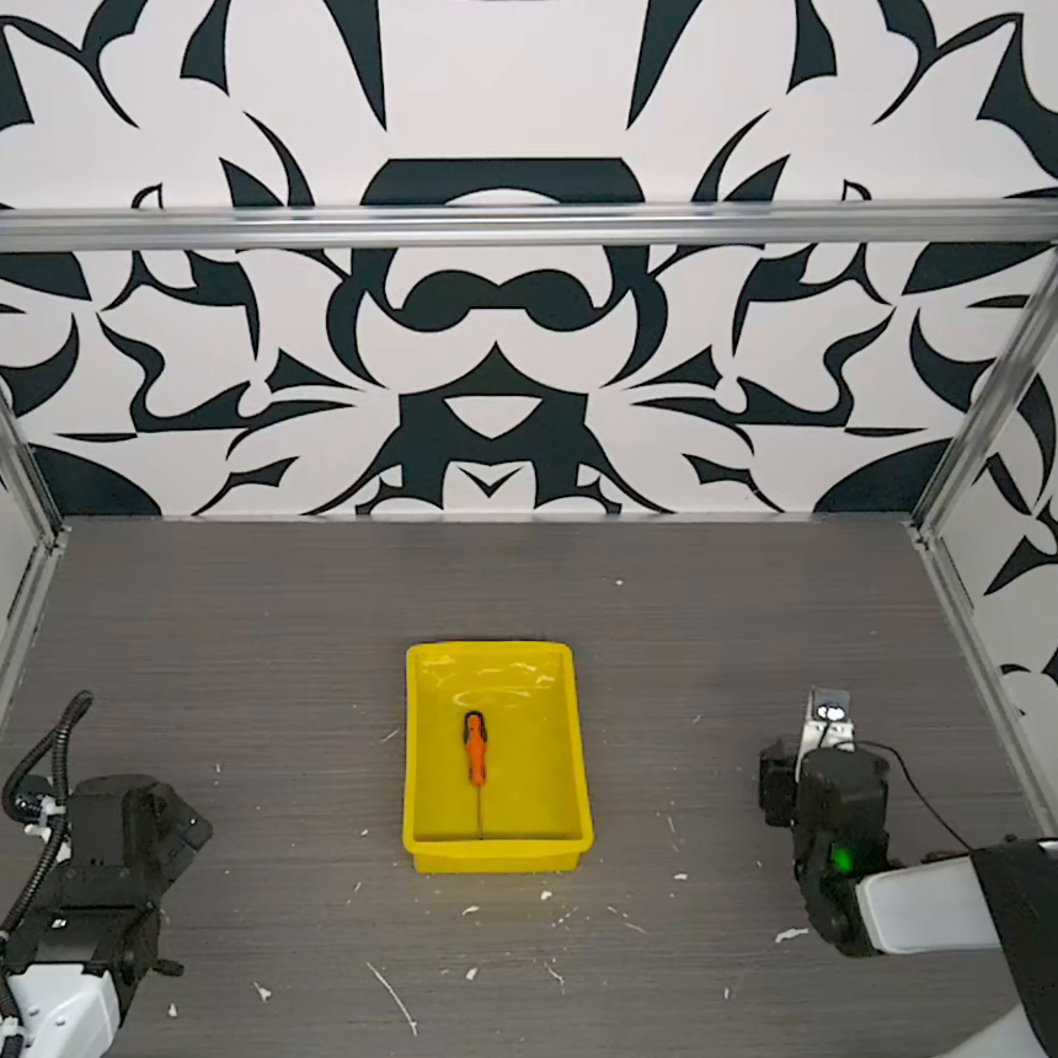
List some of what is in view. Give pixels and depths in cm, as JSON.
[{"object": "orange black screwdriver", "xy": [475, 727], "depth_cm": 100.1}, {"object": "yellow plastic bin", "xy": [534, 819], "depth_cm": 96.7}, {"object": "aluminium top crossbar", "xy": [389, 228], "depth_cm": 96.9}]
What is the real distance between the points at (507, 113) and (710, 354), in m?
0.373
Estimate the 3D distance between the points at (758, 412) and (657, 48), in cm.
46.2
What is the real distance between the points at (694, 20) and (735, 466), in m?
0.543
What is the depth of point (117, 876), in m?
0.651
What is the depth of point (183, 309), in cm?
103.5
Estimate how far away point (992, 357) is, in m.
1.098
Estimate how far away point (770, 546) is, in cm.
126.0
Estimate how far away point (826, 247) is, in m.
0.990
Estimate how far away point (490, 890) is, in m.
0.917
